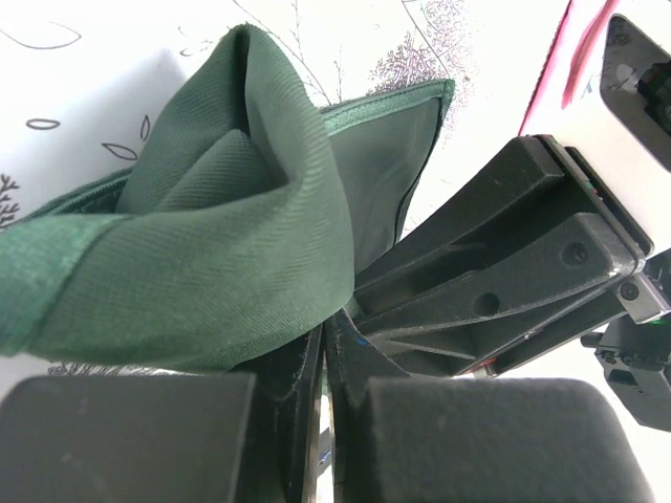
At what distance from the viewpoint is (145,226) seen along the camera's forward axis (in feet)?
0.205

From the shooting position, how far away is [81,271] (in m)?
0.056

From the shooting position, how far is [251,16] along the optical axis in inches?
3.50

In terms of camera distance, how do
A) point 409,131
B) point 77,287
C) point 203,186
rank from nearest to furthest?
1. point 77,287
2. point 203,186
3. point 409,131

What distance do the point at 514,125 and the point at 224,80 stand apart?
32.4 centimetres

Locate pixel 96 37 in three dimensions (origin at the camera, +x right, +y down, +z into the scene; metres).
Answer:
(-0.038, -0.036, 0.068)

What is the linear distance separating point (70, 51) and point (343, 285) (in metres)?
0.072

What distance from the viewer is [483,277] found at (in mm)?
147

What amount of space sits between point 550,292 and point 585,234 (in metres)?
0.021

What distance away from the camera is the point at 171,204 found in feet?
0.243

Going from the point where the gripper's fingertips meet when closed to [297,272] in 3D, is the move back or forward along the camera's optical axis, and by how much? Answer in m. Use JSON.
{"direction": "back", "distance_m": 0.068}

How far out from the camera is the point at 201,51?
84 millimetres

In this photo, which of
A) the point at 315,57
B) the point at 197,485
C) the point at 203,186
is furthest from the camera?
the point at 315,57

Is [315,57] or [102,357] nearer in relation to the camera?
[102,357]

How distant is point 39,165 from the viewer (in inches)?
2.78

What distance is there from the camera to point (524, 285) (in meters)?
0.138

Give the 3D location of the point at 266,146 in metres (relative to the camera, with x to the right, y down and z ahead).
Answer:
(-0.012, -0.021, 0.080)

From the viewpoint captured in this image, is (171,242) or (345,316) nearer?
(171,242)

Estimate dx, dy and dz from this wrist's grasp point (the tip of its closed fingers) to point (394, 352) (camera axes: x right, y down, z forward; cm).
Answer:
(3.1, 2.4, 3.0)

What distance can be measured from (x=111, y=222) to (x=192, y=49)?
0.042 meters

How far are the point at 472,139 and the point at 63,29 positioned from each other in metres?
0.250

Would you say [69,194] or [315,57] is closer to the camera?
[69,194]

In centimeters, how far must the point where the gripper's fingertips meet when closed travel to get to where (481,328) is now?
7.2

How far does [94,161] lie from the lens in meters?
0.078

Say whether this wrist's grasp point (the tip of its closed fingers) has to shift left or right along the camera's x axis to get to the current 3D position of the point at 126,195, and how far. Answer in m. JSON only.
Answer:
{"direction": "left", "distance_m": 0.038}

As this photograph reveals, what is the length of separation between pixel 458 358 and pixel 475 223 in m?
0.067

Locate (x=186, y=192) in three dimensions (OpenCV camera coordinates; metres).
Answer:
(-0.026, -0.012, 0.075)
